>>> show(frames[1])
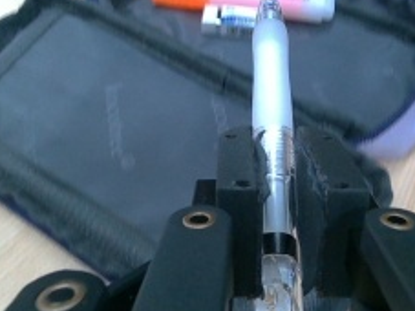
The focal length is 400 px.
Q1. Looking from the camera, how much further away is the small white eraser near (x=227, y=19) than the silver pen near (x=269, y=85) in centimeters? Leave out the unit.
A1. 12.4

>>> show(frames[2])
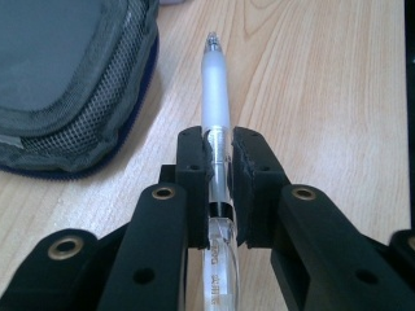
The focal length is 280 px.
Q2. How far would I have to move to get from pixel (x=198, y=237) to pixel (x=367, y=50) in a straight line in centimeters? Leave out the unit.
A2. 17.1

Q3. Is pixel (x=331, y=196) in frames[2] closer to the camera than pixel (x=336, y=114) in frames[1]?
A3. Yes

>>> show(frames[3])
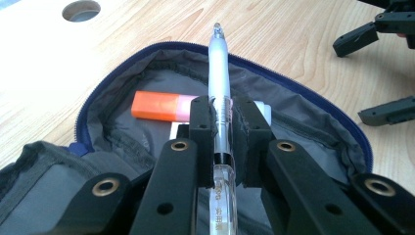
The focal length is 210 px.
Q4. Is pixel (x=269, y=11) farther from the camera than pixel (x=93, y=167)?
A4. Yes

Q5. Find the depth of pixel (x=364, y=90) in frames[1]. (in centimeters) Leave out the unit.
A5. 22.6

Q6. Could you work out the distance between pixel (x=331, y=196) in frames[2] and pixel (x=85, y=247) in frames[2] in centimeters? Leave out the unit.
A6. 11.4

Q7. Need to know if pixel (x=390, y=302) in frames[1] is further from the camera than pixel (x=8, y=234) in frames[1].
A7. No

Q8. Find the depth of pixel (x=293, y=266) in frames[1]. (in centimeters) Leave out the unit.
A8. 9.3

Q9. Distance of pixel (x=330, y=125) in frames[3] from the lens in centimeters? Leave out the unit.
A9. 17.3

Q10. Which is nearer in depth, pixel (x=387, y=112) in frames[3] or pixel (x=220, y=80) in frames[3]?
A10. pixel (x=220, y=80) in frames[3]

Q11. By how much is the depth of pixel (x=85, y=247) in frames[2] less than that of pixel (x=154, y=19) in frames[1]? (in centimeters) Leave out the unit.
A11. 20.8

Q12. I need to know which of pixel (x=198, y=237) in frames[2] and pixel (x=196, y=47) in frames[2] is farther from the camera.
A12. pixel (x=196, y=47) in frames[2]

